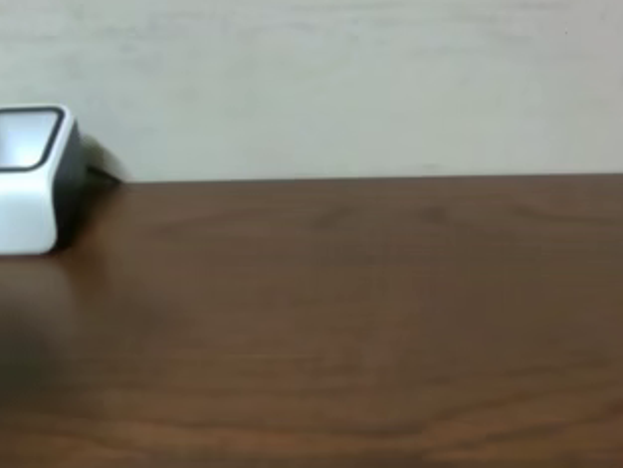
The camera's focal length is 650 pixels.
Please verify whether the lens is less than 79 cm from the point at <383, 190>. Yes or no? yes
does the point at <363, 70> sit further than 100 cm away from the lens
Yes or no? no
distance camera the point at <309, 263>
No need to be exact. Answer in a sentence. The camera is 48 cm from the point at <309, 263>.
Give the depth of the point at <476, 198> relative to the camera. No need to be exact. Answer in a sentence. The depth is 56 cm.
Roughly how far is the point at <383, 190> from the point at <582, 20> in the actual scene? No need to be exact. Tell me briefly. Somewhere around 21 cm.
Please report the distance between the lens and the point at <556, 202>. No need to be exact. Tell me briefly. Somewhere near 55 cm.
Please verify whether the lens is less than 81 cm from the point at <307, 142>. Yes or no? yes
